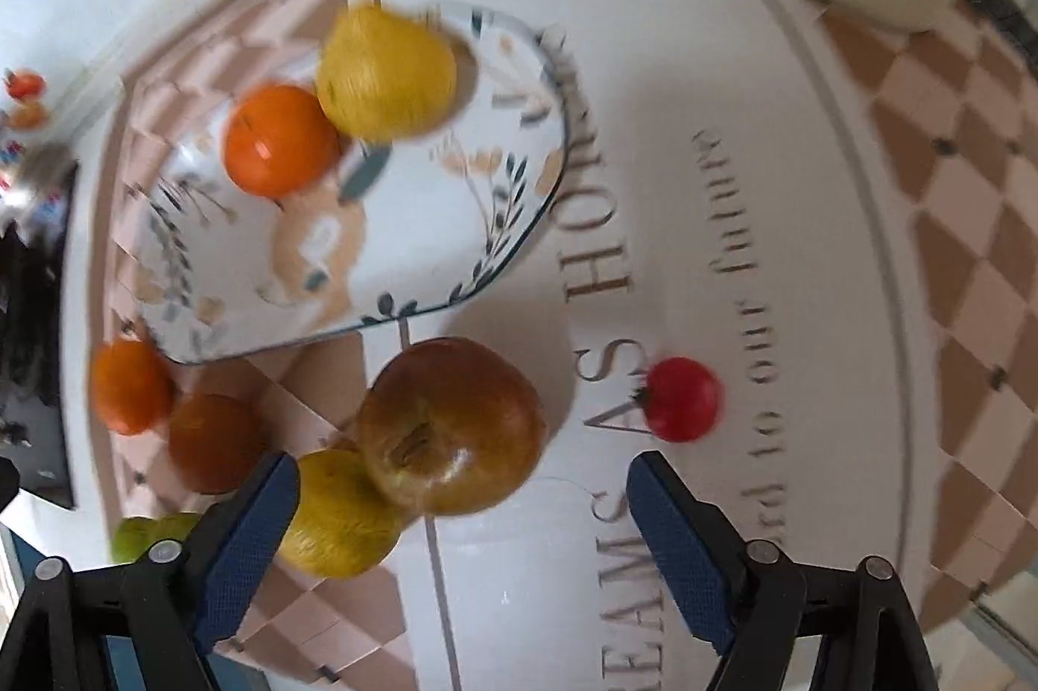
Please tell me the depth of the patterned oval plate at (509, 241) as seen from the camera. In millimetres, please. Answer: Around 167 mm.
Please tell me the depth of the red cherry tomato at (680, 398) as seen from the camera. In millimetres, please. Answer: Around 145 mm.
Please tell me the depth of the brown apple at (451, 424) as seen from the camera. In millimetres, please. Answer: Around 141 mm.
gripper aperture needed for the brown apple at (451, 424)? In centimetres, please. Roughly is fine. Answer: Around 6 cm.
